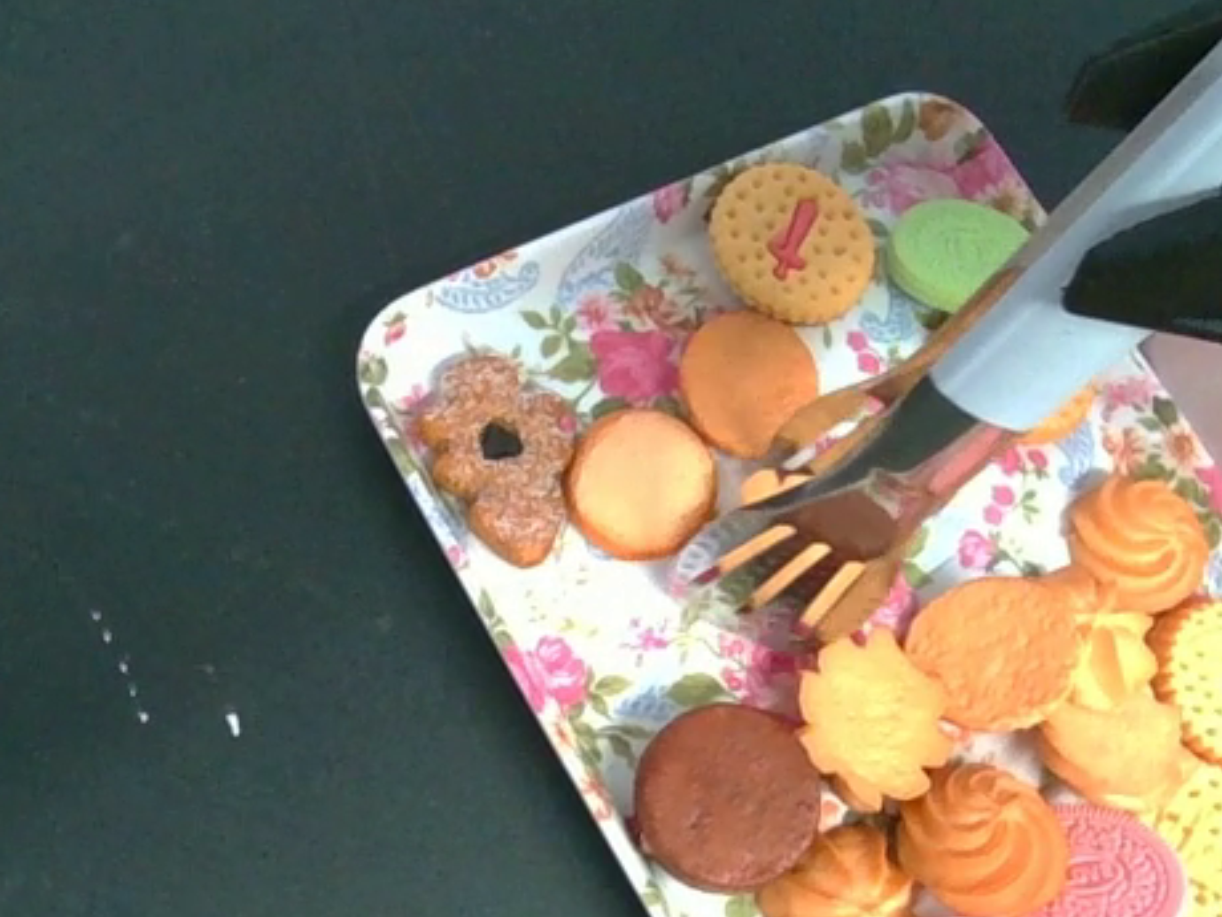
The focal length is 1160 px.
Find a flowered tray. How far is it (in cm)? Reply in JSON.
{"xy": [561, 681], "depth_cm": 28.7}
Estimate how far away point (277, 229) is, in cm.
30.8
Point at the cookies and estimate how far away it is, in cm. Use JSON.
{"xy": [986, 841], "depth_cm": 27.3}
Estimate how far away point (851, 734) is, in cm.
28.2
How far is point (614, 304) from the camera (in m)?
0.321
